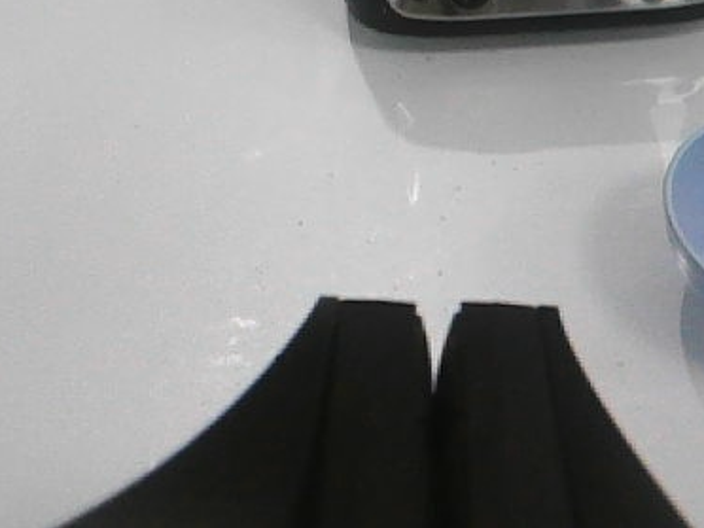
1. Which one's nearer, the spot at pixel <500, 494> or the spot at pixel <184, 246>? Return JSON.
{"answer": "spot at pixel <500, 494>"}
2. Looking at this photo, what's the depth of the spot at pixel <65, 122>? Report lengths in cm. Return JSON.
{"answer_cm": 56.1}
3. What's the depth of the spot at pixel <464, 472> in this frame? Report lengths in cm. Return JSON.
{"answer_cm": 8.6}
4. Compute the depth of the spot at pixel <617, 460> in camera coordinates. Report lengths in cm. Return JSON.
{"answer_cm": 8.7}
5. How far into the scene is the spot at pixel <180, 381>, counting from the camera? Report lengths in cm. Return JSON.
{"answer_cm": 43.7}
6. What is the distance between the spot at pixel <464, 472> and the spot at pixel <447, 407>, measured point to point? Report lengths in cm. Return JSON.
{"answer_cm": 1.4}
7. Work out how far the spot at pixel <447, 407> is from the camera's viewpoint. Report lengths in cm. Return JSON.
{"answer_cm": 9.9}
